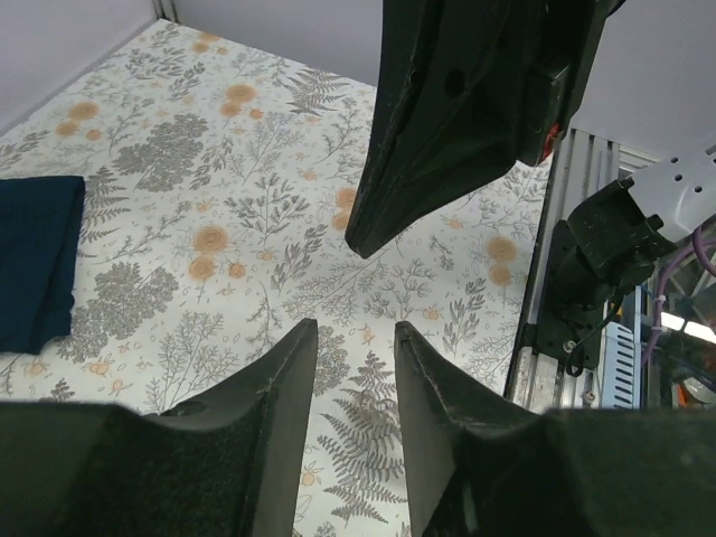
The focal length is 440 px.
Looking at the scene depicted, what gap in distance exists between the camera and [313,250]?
520mm

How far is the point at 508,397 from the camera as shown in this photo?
44.7 cm

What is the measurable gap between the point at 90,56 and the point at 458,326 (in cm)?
69.4

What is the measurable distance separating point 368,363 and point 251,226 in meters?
0.22

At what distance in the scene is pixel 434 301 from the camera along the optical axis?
1.634ft

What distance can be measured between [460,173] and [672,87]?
23.90 inches

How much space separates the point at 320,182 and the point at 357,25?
0.969 ft

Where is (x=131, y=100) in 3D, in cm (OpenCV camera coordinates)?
(-33.7, -25.6, 63.2)

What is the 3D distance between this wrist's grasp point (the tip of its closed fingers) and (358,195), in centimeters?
5.9

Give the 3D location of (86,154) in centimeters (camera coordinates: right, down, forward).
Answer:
(-36.1, -15.7, 56.6)

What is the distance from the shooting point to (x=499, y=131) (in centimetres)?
17.4

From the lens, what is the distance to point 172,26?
74.5 centimetres

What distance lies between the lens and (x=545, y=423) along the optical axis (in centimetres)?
3.5

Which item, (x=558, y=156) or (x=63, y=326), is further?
(x=558, y=156)

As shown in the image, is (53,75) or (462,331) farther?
(53,75)

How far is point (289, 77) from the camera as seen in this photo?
2.290ft

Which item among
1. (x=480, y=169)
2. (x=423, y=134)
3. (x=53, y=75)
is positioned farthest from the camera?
(x=53, y=75)

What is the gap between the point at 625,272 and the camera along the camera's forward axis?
0.41 metres

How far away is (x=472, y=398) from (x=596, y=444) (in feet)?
0.17

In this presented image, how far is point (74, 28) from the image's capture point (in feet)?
2.11

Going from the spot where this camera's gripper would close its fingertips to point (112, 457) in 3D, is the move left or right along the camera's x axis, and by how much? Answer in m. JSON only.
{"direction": "left", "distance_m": 0.016}

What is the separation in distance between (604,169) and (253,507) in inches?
28.46

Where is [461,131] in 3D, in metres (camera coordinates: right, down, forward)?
(0.040, -0.057, 0.173)

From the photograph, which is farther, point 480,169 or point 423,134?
point 480,169

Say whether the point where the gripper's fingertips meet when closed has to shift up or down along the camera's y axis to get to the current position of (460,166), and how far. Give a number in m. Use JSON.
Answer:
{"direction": "up", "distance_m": 0.066}

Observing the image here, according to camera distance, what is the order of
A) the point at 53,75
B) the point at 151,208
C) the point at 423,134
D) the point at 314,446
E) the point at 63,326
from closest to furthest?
the point at 423,134, the point at 314,446, the point at 63,326, the point at 151,208, the point at 53,75

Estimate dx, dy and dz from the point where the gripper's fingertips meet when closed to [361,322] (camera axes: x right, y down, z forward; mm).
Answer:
(5, 34, 325)
